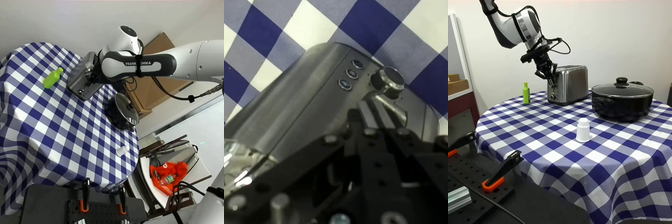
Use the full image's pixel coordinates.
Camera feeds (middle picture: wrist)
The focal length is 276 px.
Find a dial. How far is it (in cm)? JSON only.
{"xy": [392, 78], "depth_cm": 21.5}
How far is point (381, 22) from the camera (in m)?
0.25
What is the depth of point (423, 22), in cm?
24.1
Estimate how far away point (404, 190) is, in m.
0.09
